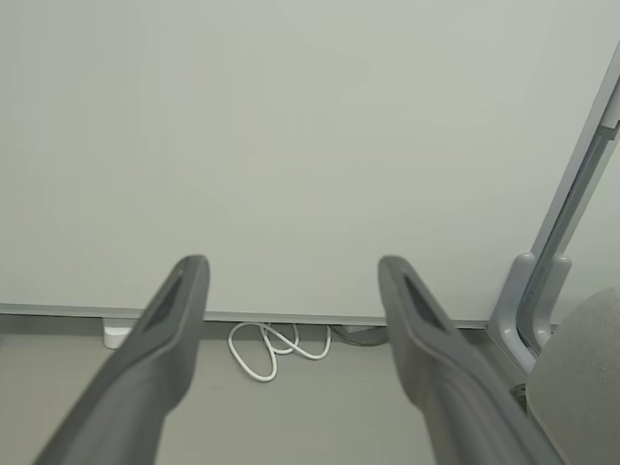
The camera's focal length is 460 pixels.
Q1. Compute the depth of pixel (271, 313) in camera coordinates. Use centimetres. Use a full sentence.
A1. In this image, the depth of pixel (271, 313) is roughly 81.9 centimetres.

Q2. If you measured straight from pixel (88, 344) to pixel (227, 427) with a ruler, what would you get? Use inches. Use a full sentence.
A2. The distance separating pixel (88, 344) and pixel (227, 427) is roughly 11.8 inches.

